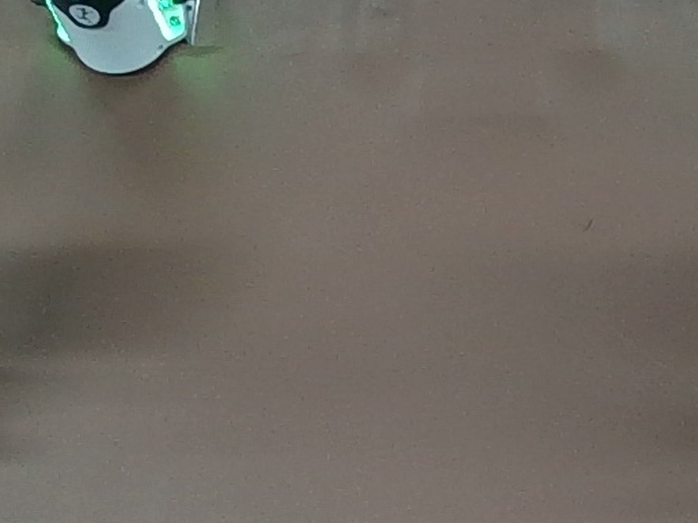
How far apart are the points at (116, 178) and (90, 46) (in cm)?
18.8
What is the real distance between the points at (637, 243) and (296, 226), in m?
0.456
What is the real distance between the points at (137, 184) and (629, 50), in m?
0.719
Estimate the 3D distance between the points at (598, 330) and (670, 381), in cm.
11.0
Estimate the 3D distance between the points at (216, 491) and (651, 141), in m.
0.736
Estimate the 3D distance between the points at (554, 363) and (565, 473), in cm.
14.1
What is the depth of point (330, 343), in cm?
114.5
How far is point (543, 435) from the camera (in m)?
1.097
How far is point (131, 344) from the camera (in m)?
1.150
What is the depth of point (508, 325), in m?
1.150
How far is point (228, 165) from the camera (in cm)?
123.9
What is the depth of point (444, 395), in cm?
111.8
